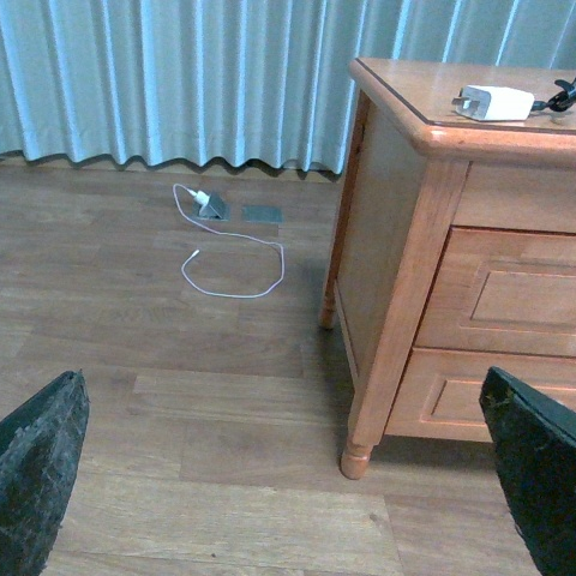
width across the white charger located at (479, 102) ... 26 mm.
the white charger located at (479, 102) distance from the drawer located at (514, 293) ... 198 mm.
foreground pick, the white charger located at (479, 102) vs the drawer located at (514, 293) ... The white charger.
